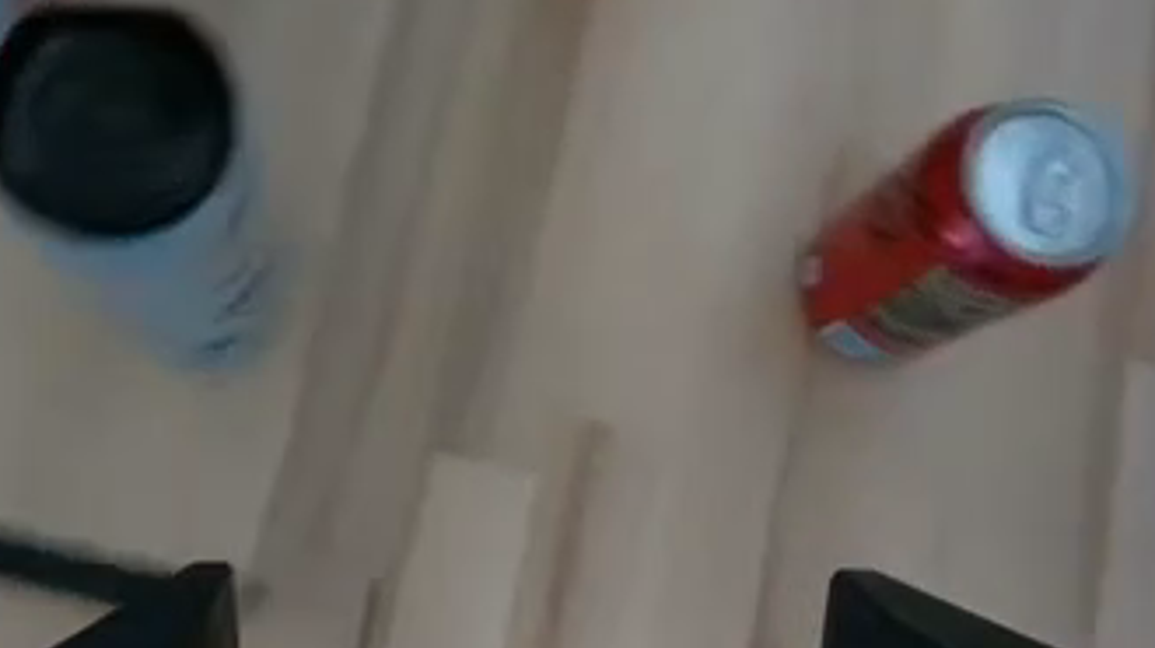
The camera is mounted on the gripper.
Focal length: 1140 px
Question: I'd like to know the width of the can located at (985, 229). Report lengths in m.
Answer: 0.060 m

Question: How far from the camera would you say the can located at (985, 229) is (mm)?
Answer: 340 mm

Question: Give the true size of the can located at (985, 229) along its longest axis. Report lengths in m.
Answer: 0.120 m

